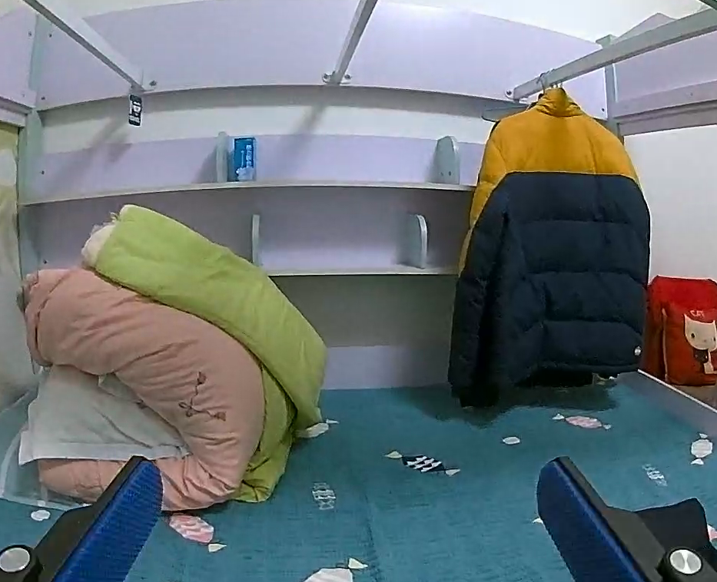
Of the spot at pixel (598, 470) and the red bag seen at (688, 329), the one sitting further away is the red bag seen at (688, 329).
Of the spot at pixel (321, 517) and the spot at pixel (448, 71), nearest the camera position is the spot at pixel (321, 517).
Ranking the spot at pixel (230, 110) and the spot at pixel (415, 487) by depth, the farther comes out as the spot at pixel (230, 110).
